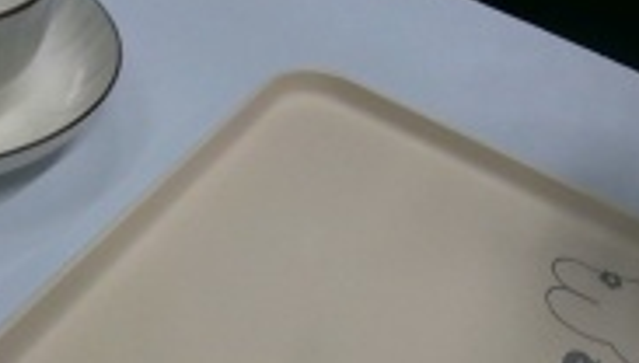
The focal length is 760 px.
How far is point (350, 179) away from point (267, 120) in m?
0.052

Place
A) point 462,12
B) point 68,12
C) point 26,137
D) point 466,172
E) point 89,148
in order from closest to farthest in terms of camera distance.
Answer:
point 26,137 < point 89,148 < point 68,12 < point 466,172 < point 462,12

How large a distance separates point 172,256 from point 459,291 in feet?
0.390

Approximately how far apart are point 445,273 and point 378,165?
0.232 feet

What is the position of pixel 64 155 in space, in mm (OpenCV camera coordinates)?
(-107, -11, 315)

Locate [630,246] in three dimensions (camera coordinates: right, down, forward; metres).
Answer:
(0.150, 0.032, 0.376)

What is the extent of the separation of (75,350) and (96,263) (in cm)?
3.5

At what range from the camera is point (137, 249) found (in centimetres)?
28.1

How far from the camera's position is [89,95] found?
0.305 metres

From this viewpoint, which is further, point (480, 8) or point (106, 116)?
point (480, 8)

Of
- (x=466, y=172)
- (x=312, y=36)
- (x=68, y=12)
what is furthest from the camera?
(x=312, y=36)

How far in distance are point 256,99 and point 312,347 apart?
13.9cm

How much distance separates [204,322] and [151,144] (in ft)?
0.341

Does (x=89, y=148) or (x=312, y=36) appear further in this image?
(x=312, y=36)

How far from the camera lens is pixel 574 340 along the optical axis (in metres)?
0.314

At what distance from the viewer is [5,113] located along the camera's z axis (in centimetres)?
30.9

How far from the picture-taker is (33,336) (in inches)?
9.27

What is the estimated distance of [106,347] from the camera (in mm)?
244

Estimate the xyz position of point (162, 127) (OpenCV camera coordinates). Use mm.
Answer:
(-72, -24, 348)

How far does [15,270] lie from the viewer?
260mm

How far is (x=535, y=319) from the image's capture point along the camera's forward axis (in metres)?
0.317

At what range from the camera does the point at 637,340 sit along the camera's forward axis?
0.326m

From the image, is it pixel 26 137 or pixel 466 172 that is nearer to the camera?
pixel 26 137
